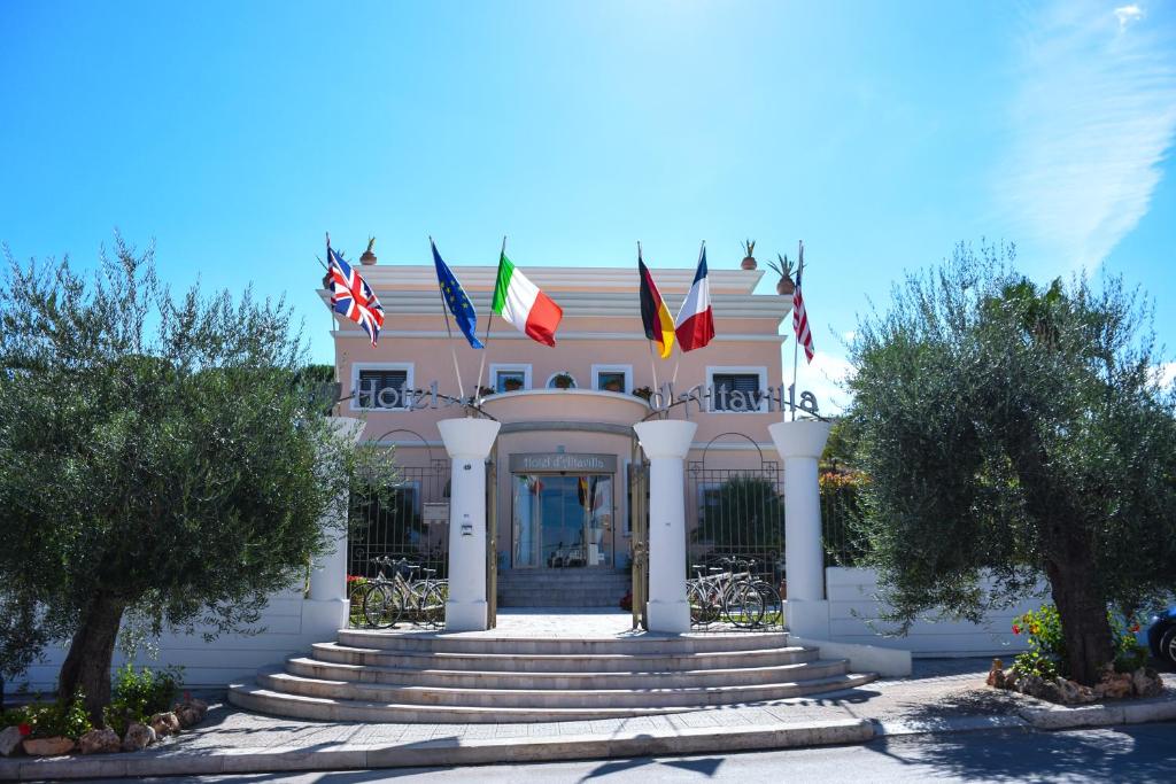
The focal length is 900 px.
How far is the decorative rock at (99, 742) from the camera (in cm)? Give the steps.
Edge pixels: (77, 744), (120, 739)
True span ~ 39.1 cm
Apparent span = sqrt((120 - 77)**2 + (744 - 739)**2) = 43 px
Distance from the camera = focal length * true span / apparent span = 900 * 39.1 / 43 = 818.4 cm
